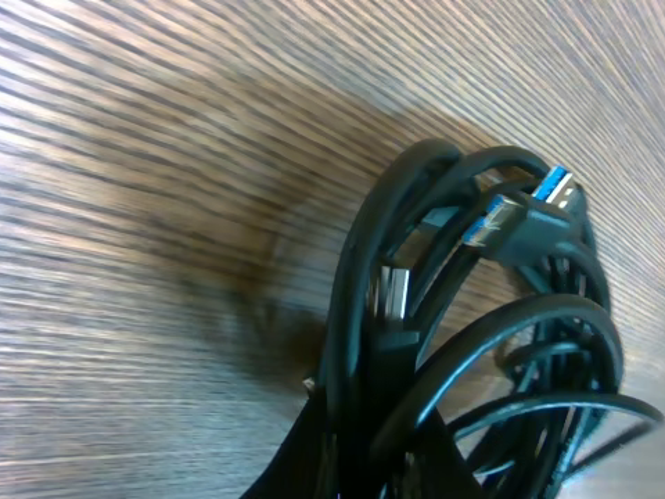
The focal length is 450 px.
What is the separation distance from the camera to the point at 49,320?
91mm

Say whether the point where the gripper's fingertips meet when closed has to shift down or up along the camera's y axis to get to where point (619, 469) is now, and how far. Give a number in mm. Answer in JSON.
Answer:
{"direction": "down", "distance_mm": 140}

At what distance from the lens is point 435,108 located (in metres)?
0.12

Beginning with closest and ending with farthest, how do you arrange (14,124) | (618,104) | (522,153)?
(14,124), (522,153), (618,104)

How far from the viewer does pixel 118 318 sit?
0.10 m

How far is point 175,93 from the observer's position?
0.290 ft

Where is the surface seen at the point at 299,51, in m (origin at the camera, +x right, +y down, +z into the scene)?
(-0.007, -0.042, 0.097)

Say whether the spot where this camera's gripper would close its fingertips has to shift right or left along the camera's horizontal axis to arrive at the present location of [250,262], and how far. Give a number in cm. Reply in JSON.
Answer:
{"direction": "left", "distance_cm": 2.7}

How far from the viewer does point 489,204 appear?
0.316 feet

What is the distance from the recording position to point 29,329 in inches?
3.53

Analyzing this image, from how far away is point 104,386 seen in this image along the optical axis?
0.331ft

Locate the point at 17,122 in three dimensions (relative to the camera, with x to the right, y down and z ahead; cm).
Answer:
(-5.2, -2.1, 7.8)

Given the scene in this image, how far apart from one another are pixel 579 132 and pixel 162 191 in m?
0.14

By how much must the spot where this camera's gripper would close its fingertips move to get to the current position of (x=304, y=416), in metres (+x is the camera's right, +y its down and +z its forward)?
(-0.012, -0.005, -0.017)

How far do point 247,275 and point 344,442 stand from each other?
0.05 metres

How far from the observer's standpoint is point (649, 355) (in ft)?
0.92

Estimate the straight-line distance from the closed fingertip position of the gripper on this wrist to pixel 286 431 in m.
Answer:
0.05

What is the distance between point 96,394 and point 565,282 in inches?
5.07

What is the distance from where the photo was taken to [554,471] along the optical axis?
0.13 m

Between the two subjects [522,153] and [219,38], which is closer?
[219,38]

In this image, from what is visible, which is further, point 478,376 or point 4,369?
point 478,376

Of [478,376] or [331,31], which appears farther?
[478,376]

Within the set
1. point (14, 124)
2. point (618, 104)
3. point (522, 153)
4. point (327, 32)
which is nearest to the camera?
point (14, 124)

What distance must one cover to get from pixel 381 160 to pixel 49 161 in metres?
0.07

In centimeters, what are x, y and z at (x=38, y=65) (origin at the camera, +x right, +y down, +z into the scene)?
(-4.8, -3.0, 7.7)

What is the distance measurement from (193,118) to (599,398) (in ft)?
0.43
